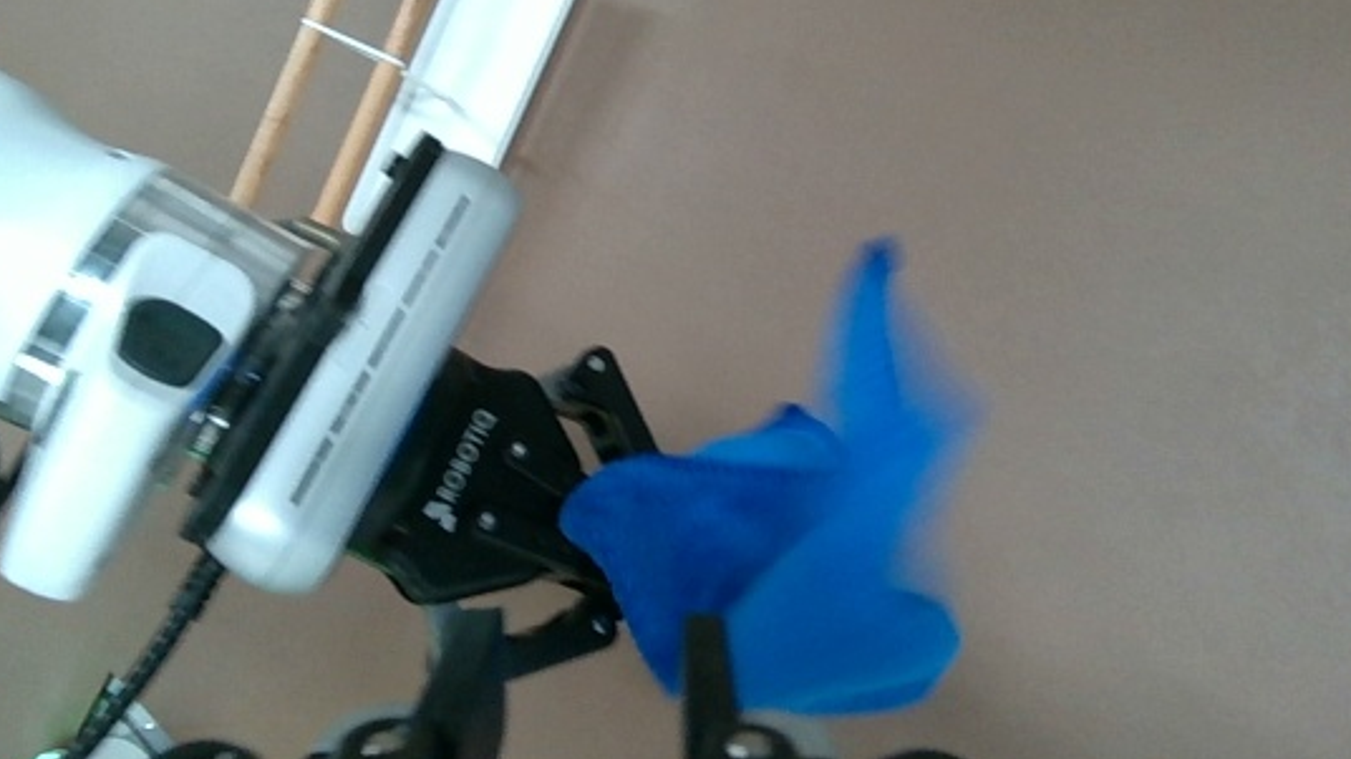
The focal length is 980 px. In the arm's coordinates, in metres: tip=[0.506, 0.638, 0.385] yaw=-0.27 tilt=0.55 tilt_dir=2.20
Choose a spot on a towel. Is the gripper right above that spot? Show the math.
Towel: pixel (795, 550)
Where the gripper would land: (956, 566)
Error right in the image ~ 0.020 m (as if seen from straight overhead; perspective puts the point's pixel left of the landing spot)
Error up in the image ~ 0.018 m
Image right, in the arm's axes = (cos(yaw), sin(yaw)) = (cos(-0.27), sin(-0.27)) = (0.964, -0.267)
Image up, in the arm's axes = (-sin(yaw), cos(yaw)) = (0.267, 0.964)
Move = error right * image right + error up * image up = 0.020 * (0.964, -0.267) + 0.018 * (0.267, 0.964) = (0.024, 0.012) m
New position = tip + move = (0.506, 0.638) + (0.024, 0.012) = (0.530, 0.650) m
Length of the move = sqrt(0.024**2 + 0.012**2) = 0.027 m
Lined up (within 0.02 m)? 0.027 >= 0.02, so no
